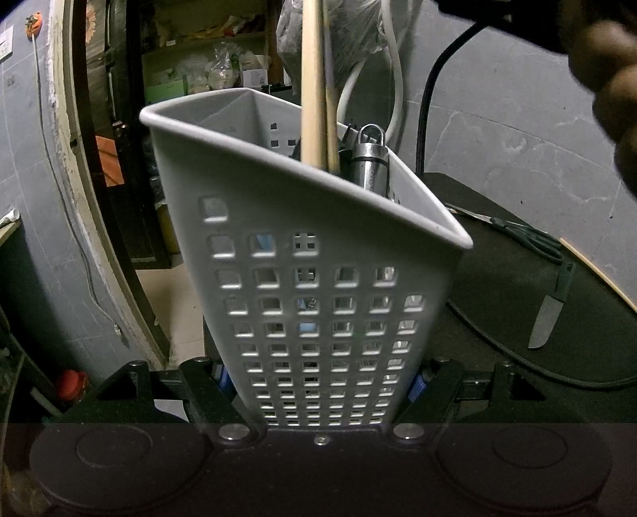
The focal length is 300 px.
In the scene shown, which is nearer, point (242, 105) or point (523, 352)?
point (242, 105)

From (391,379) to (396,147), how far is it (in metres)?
0.76

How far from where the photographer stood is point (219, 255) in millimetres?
67

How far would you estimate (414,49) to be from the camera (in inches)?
21.00

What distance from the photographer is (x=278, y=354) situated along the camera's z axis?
0.09 meters

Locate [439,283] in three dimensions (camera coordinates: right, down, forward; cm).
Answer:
(2.9, 0.2, 7.0)

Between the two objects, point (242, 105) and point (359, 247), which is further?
point (242, 105)

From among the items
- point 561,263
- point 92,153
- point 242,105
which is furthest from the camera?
point 92,153

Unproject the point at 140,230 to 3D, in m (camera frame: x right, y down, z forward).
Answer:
(-1.015, -0.245, 1.422)

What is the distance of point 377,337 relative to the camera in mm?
82

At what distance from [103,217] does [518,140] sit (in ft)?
3.30

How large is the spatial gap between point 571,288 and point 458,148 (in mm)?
374

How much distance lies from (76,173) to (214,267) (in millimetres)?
807

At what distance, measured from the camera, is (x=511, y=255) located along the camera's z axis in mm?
325

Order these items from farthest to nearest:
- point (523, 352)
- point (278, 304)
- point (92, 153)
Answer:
point (92, 153) → point (523, 352) → point (278, 304)

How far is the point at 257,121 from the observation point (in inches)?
5.60

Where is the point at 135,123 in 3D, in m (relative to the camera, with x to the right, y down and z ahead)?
(-0.952, -0.763, 1.144)

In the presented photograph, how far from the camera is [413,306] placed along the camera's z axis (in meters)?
0.08

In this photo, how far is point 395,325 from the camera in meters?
0.08

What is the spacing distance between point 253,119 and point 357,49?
20.79 inches

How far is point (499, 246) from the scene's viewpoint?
0.34 m

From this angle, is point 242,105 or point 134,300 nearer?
point 242,105
